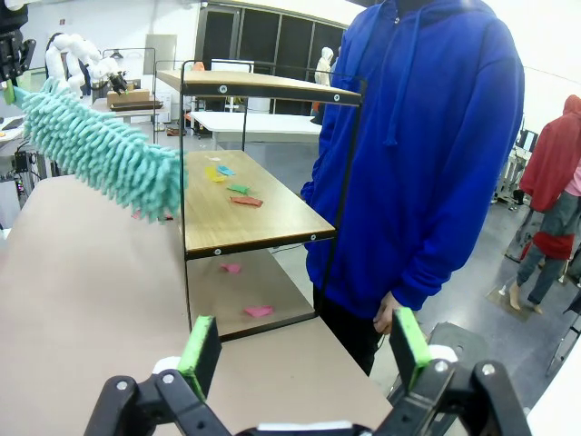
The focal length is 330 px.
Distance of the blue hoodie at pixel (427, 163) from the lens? 0.480m
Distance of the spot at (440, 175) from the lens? 0.479m
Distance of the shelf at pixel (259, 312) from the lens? 0.509m
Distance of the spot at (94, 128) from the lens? 0.350m
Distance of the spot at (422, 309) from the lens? 1.837m
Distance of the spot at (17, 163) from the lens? 1.646m
